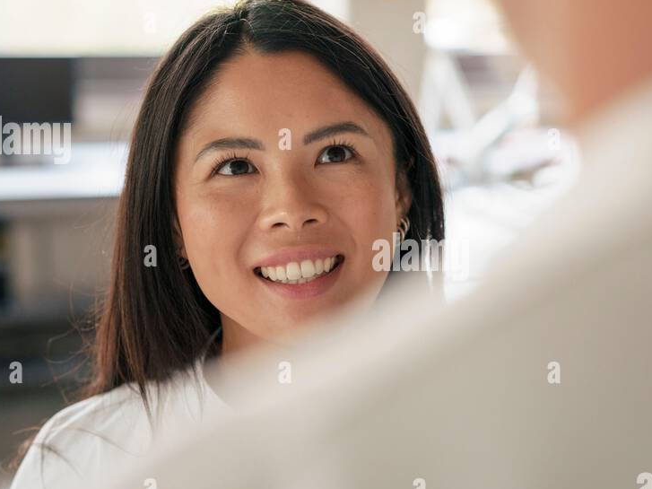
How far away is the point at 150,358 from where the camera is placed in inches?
38.1

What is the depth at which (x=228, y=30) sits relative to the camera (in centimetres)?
89

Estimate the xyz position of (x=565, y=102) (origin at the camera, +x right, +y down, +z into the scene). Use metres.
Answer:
(0.07, -0.04, 0.30)

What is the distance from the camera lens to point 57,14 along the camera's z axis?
3.77 m

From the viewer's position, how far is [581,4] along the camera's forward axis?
28cm

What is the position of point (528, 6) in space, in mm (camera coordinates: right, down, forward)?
(61, -72, 296)

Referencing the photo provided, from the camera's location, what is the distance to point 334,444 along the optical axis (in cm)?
23

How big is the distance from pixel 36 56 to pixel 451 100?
1450 millimetres

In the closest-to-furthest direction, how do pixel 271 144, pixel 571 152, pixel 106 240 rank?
pixel 571 152 → pixel 271 144 → pixel 106 240

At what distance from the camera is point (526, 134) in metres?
3.14

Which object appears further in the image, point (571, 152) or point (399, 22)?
point (399, 22)

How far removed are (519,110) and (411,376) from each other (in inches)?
127

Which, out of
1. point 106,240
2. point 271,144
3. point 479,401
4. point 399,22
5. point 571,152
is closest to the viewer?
point 479,401

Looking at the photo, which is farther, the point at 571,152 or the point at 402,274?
the point at 402,274

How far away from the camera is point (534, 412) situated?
0.22 metres

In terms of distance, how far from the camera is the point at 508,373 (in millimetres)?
222

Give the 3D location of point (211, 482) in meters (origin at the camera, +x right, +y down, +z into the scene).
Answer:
(-0.03, 0.05, 0.23)

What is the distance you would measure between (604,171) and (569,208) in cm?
1

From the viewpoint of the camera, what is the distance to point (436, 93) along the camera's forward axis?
3.63 meters

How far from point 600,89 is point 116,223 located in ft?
2.46

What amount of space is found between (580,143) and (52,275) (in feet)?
12.3

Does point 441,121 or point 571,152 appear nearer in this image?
point 571,152

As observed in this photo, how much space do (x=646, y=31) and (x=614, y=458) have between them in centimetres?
13
